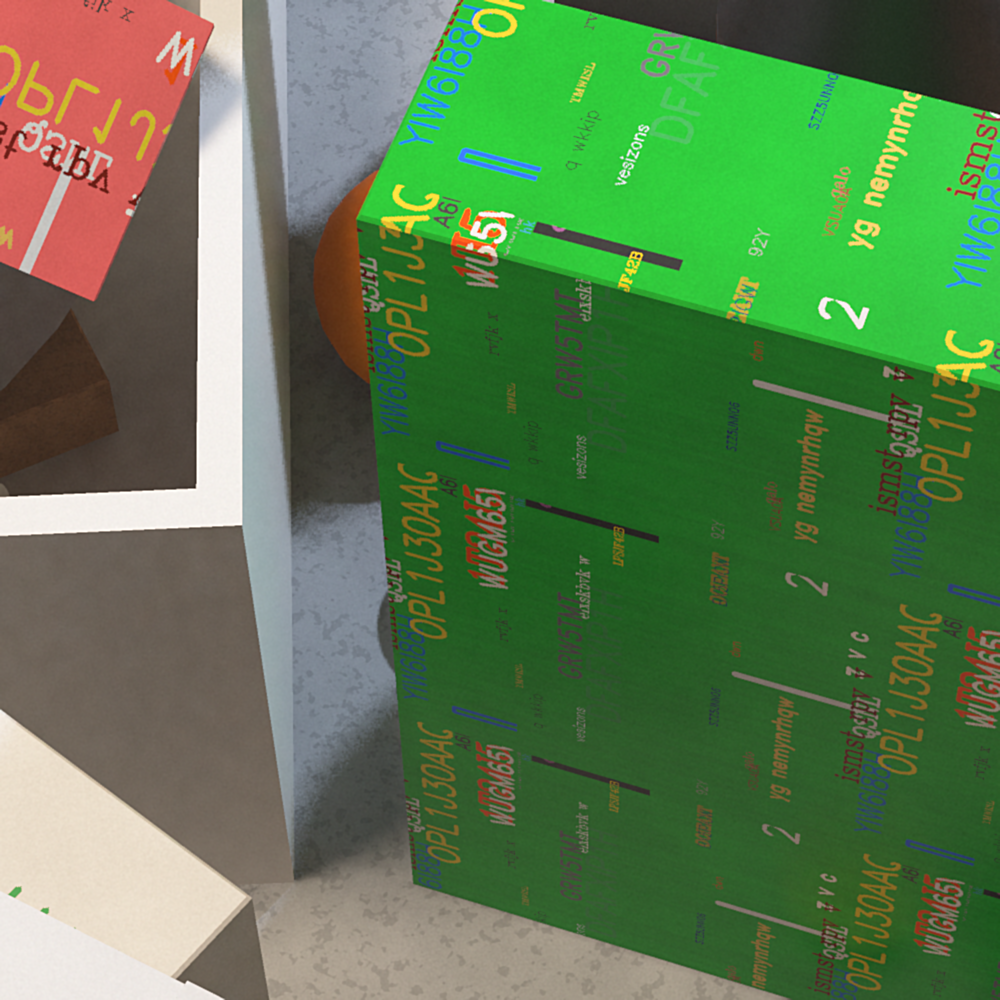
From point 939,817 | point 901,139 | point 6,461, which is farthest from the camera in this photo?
point 6,461

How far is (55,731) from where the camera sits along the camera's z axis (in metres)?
0.839

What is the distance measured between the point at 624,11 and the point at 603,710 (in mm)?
216

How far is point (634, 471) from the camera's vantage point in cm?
71.4

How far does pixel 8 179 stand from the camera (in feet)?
2.610

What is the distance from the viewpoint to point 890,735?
0.765 meters

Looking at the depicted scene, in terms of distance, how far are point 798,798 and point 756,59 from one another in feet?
0.622

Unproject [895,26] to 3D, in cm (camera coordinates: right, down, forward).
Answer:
(8.9, -10.6, 78.8)

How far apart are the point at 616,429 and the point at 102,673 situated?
0.171 m

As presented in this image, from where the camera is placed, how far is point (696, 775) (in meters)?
0.809

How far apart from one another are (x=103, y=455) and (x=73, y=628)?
0.185m

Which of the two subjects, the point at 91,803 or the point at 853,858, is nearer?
the point at 91,803

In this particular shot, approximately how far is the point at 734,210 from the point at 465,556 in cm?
12.5

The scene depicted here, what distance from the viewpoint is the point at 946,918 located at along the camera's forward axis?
0.825 m

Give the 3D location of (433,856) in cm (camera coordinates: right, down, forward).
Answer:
(-1.7, 9.0, 89.1)

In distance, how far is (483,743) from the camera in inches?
32.75

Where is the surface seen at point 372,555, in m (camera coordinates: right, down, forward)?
(-0.035, 0.015, 0.964)

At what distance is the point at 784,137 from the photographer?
683 millimetres

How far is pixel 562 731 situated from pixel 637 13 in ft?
0.697

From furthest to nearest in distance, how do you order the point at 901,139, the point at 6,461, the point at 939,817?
the point at 6,461 > the point at 939,817 > the point at 901,139

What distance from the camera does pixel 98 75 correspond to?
800mm

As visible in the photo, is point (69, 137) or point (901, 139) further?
point (69, 137)
